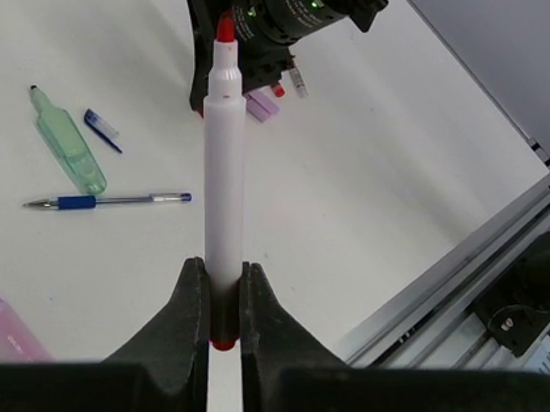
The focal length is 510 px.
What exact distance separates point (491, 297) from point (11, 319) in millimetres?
466

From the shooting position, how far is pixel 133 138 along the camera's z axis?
1.492 feet

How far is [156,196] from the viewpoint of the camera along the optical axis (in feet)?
1.431

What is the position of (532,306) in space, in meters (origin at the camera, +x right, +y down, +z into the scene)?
(0.277, 0.109, 0.571)

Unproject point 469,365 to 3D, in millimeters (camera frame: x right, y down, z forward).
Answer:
(188, 155, 509)

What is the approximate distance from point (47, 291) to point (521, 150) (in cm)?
65.8

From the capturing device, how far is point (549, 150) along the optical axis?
0.841m

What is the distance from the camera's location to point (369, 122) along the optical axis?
619 mm

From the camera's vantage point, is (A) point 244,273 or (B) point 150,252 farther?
(B) point 150,252

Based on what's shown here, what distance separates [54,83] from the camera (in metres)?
0.443

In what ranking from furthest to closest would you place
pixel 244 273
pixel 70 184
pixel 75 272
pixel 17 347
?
pixel 70 184 → pixel 75 272 → pixel 17 347 → pixel 244 273

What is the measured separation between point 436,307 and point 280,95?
27.8cm

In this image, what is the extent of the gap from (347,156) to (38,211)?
329 mm

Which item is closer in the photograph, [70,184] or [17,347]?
[17,347]

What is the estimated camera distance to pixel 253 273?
12.8cm

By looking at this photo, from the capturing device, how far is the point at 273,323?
94 mm

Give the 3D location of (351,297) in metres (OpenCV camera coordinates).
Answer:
(0.070, 0.085, 0.484)

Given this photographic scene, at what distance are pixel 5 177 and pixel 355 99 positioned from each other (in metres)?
0.406

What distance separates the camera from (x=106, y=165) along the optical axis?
1.410ft

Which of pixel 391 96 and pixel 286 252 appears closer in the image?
pixel 286 252

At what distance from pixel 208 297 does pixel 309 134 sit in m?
0.467

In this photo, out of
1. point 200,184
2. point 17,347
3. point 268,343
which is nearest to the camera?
point 268,343

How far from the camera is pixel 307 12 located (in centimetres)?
35.6
